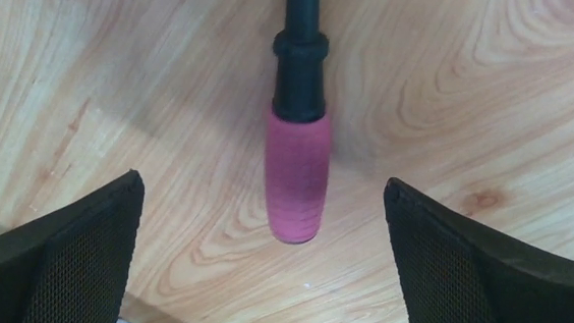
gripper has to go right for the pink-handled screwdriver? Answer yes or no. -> yes
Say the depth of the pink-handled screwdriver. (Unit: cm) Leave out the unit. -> 13.4
